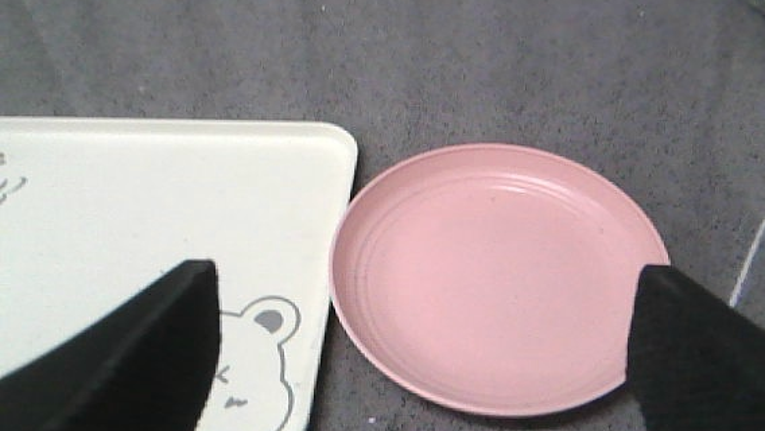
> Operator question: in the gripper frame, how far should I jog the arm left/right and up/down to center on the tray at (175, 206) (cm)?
Left by 16.9 centimeters, down by 13.2 centimeters
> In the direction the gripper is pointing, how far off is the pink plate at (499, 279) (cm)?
24.9 centimeters
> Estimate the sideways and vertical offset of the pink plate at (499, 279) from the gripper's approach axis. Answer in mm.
Right by 45 millimeters, down by 152 millimeters
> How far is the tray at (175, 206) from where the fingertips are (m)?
0.379 meters
